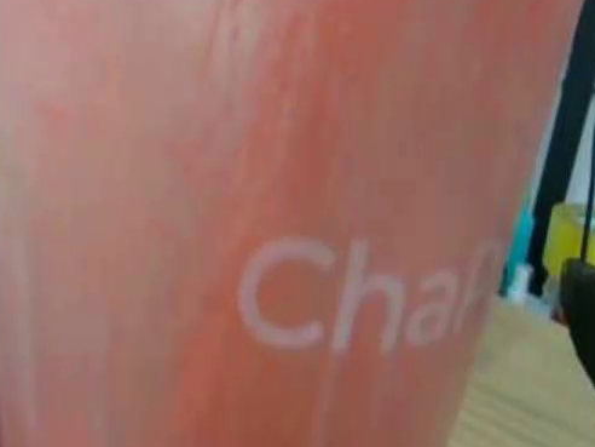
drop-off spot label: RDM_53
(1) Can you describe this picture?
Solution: It's a blurry close-up of a cup filling most of the frame, with part of a tabletop and some clutter behind it on the right.
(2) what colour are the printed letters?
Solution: The letters are white, or a very pale pink.
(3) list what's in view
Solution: A cup with a pinkish-red drink and white lettering, a wooden surface, something yellow, something teal, and some dark items at the right edge.
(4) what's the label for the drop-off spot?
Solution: RDM_53
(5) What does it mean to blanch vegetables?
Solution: Boil briefly, then chill in ice water.
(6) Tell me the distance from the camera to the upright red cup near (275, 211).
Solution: Approx. 2.2 inches
